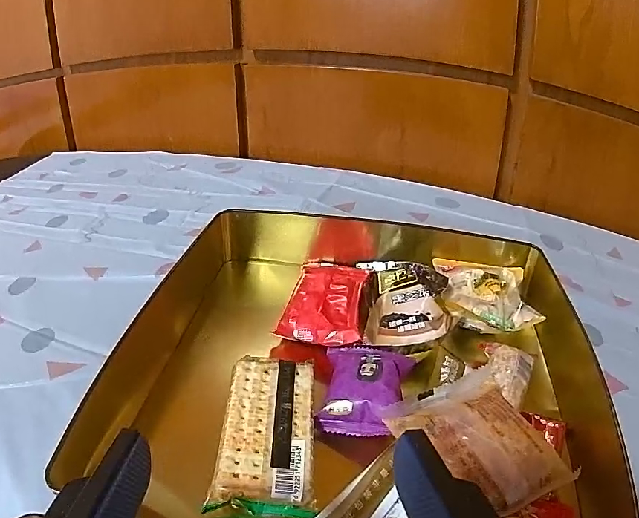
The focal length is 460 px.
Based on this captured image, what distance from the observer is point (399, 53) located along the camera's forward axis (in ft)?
1.804

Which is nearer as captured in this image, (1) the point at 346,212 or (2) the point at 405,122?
(1) the point at 346,212

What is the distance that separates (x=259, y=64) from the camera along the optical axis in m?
0.616

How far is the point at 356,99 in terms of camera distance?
23.63 inches

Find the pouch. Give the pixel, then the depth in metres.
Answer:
(367, 389), 0.245 metres

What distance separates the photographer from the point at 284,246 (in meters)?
0.399

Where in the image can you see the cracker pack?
(270, 433)

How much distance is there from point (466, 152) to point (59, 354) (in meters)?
0.534

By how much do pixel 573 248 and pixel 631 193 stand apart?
6.51 inches

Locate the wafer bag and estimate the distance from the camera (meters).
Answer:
(490, 448), 0.197 meters

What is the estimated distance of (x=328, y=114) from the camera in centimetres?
62.4

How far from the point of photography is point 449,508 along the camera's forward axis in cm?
7.7

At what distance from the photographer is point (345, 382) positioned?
0.824 feet

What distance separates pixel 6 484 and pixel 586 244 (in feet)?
2.006

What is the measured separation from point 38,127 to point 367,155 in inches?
26.56

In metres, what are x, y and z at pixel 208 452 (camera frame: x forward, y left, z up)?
(0.239, 0.062, -0.110)

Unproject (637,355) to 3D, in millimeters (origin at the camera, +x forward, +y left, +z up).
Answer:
(332, -289, -75)

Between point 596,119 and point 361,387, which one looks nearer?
point 361,387

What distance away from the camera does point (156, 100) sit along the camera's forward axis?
69.1cm

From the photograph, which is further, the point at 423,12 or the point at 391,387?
the point at 423,12

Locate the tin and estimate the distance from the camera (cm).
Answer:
[103, 389], 22.1 cm
